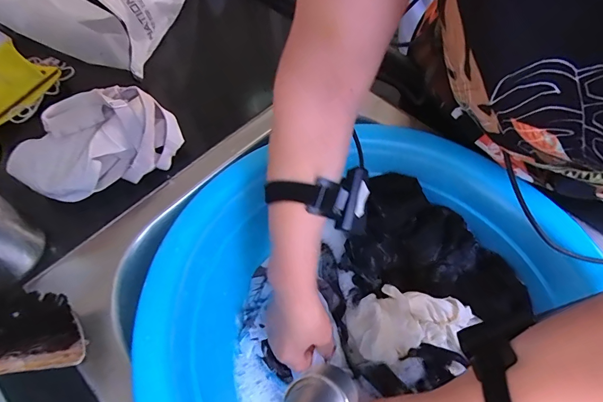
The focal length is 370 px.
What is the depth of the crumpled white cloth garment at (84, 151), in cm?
41.8
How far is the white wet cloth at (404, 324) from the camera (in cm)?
45.0
